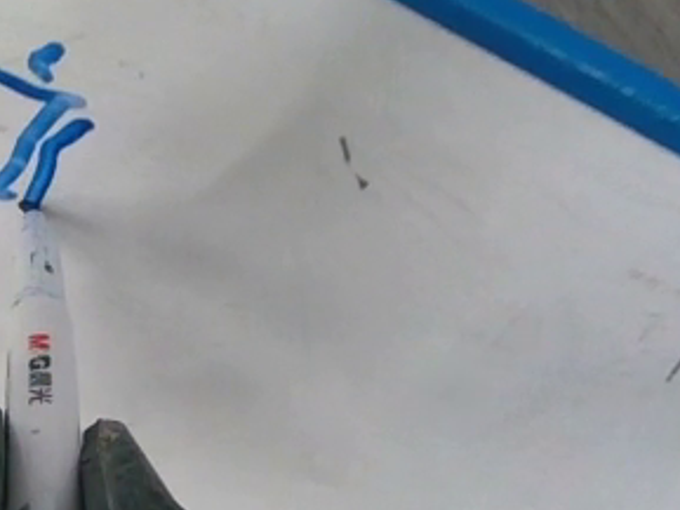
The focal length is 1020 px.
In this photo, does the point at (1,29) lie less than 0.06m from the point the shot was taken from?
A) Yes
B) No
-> B)
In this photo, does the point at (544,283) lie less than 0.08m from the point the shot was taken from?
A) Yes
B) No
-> B)
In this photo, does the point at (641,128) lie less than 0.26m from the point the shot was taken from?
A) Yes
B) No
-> A)
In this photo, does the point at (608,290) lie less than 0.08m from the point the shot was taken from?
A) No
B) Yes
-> A)
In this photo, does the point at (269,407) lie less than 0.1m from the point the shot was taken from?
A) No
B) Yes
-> A)
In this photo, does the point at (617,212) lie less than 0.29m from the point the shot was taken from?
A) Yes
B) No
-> A)
